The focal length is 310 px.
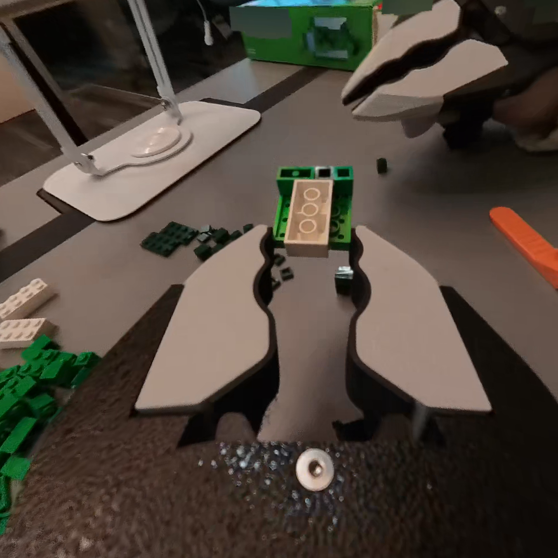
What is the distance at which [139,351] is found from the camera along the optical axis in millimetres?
79

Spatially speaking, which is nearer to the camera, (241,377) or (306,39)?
(241,377)

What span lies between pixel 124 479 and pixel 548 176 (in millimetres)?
301

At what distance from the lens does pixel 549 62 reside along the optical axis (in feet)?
0.499

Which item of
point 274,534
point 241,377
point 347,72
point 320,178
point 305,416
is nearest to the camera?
point 274,534

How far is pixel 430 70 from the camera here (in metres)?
0.172

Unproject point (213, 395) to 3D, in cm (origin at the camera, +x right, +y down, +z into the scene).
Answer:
(-1.3, 2.3, 6.8)

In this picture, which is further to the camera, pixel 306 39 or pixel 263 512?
pixel 306 39

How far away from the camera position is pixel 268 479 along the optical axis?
5.2 centimetres

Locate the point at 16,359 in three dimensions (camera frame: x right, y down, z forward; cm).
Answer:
(-16.7, 5.0, 22.8)

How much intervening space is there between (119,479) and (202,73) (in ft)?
10.724

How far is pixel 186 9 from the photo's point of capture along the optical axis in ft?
8.374

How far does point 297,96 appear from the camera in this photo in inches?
15.66

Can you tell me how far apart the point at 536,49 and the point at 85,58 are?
13.555 ft

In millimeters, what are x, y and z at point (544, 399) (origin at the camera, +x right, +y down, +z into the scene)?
(55, 24, 61)

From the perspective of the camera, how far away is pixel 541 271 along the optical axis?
16.7 cm

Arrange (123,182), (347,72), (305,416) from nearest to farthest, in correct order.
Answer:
(305,416) → (123,182) → (347,72)

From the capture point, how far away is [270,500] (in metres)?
0.050

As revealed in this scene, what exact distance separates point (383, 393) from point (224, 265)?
0.202 ft

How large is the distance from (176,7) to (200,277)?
3.394 m

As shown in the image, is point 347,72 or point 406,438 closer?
point 406,438

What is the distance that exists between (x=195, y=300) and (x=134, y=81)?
3565 mm

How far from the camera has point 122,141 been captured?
1.312 feet
